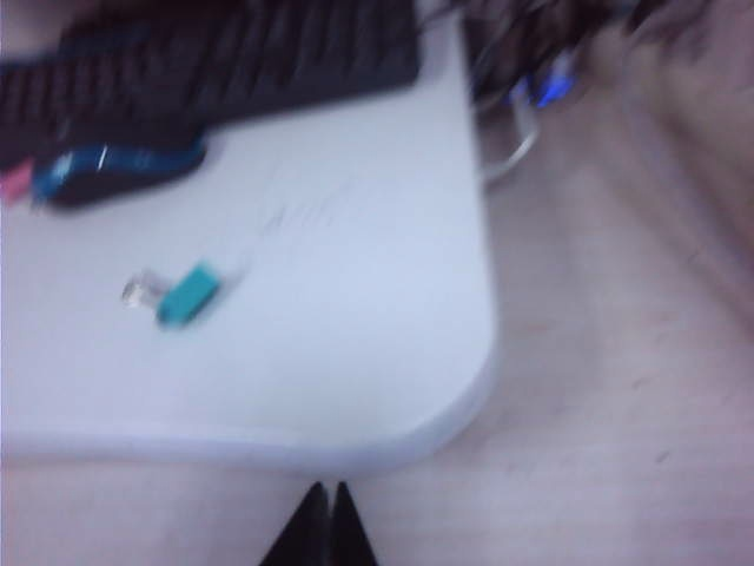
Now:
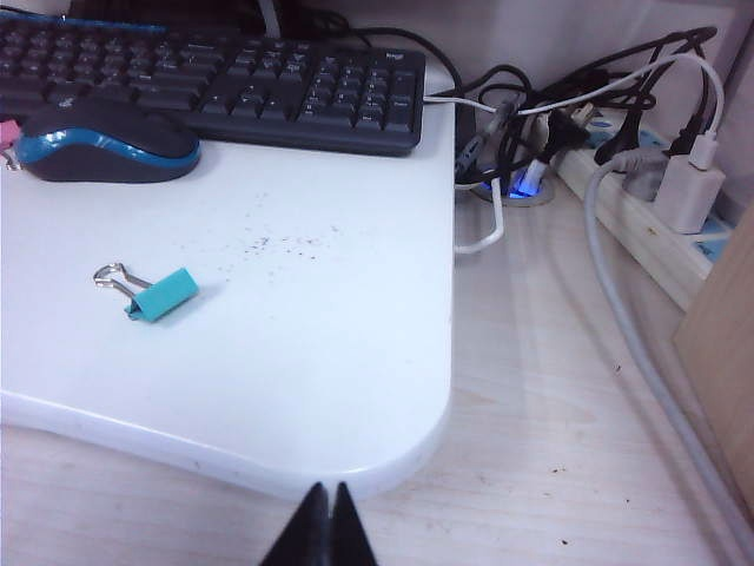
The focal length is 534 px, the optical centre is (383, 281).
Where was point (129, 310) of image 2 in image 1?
[156, 320]
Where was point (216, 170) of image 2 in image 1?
[222, 158]
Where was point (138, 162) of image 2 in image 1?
[141, 174]
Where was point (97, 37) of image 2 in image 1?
[87, 61]
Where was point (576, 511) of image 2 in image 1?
[671, 421]
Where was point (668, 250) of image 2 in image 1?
[728, 110]
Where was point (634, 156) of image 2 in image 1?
[664, 16]
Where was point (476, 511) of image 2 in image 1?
[557, 443]
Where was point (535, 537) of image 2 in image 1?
[628, 458]
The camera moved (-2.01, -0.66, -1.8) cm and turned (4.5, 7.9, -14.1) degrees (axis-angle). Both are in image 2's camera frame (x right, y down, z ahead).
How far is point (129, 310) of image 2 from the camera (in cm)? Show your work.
Match in image 1: (156, 320)
Lens distortion: small
Without the rotation = (156, 320) rotated by (-4.5, -7.9, 14.1) degrees = (54, 296)
Shift in x = 54 − 129 = -75 px
Pixels from centre = 54 − 383 = -329 px
Depth = (focal length × move right − pixels from centre × move ahead) / shift = (534 × (-2.01) − (-329) × (-1.8)) / (-75) = (-1073.34 − 592.2) / (-75) = -1665.54 / (-75) = 22.2 cm
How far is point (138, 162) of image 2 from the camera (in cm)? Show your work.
Match in image 1: (141, 174)
Lens distortion: small
Without the rotation = (141, 174) rotated by (-4.5, -7.9, 14.1) degrees = (83, 143)
Shift in x = 83 − 138 = -55 px
Pixels from centre = 83 − 383 = -300 px
Depth = (focal length × move right − pixels from centre × move ahead) / shift = (534 × (-2.01) − (-300) × (-1.8)) / (-55) = (-1073.34 − 540) / (-55) = -1613.34 / (-55) = 29.3 cm
